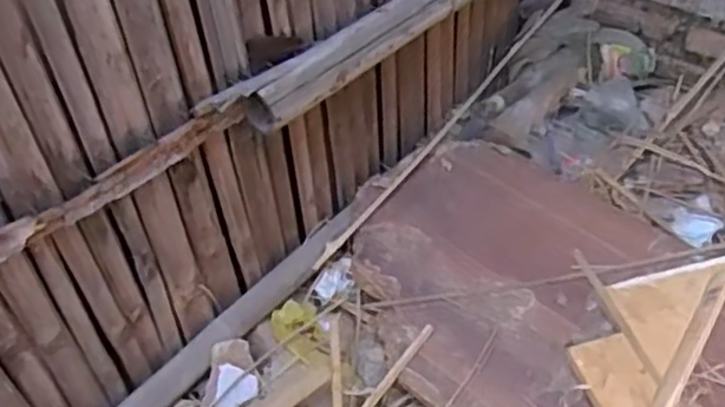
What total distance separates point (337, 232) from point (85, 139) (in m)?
0.43

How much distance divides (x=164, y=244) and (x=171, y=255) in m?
0.02

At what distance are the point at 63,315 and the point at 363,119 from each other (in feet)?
1.69

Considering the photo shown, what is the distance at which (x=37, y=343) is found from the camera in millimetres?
811

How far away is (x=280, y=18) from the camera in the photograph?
0.92 metres

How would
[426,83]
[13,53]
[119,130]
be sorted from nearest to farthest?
[13,53] < [119,130] < [426,83]

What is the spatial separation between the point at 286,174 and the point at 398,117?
0.26 metres

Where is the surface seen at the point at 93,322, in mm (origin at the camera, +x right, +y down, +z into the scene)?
(-299, 133, 855)

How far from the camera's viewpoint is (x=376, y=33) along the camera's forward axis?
3.245 ft

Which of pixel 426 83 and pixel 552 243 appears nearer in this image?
pixel 552 243

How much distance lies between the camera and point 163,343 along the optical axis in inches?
37.26

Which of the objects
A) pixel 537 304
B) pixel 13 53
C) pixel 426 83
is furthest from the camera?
pixel 426 83

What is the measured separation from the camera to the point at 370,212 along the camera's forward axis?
1131 millimetres

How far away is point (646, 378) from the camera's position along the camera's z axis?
2.885 ft

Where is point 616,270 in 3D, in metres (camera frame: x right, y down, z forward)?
(0.325, 0.086, 1.005)

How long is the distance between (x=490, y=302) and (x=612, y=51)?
1.995 ft

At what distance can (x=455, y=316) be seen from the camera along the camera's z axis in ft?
3.23

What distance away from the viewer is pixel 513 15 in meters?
1.39

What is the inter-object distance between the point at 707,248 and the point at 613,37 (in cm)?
44.5

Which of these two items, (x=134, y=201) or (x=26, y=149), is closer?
(x=26, y=149)

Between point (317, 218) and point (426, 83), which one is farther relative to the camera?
point (426, 83)

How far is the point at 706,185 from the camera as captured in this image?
3.857 ft

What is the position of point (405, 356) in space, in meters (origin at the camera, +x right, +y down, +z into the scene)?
(0.053, 0.191, 0.964)
